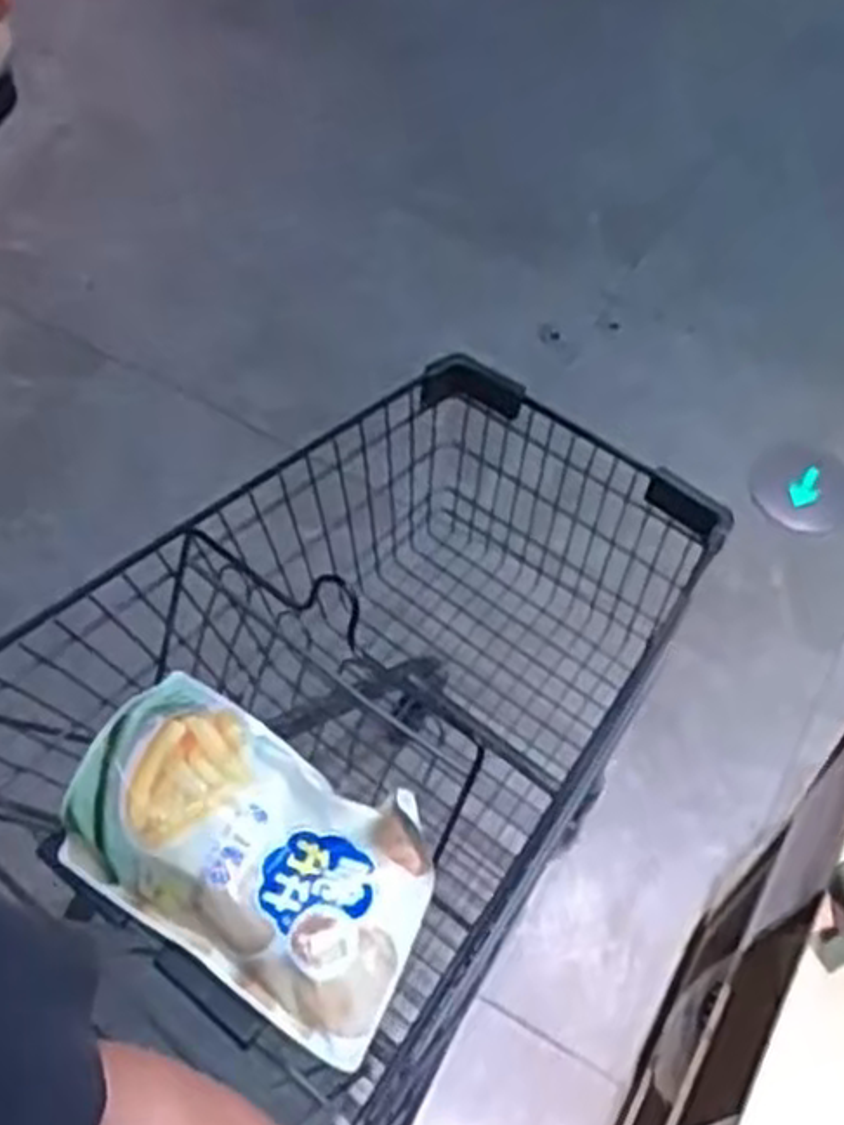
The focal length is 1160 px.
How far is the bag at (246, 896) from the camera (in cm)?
84.3
